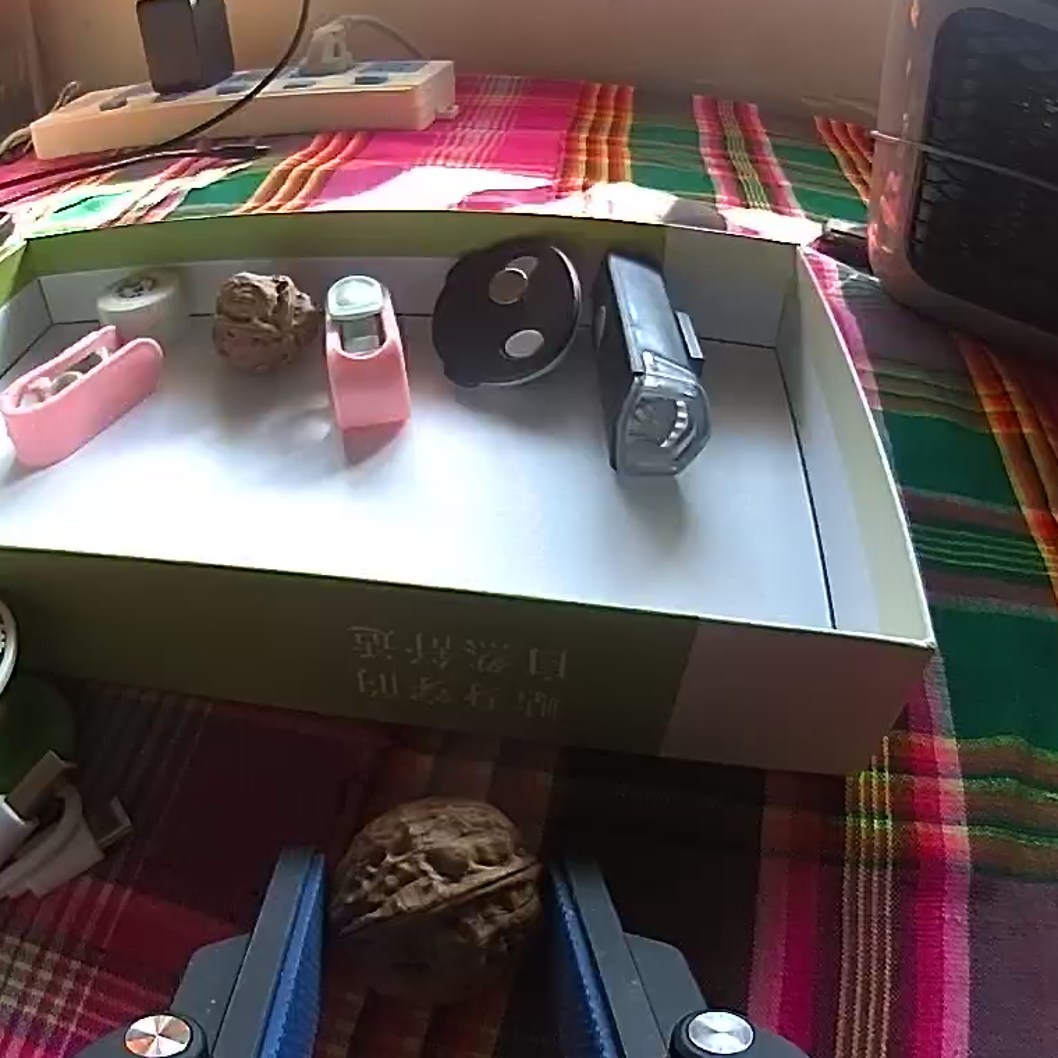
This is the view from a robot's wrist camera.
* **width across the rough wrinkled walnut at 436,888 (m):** 0.028
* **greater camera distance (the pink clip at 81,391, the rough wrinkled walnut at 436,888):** pink clip
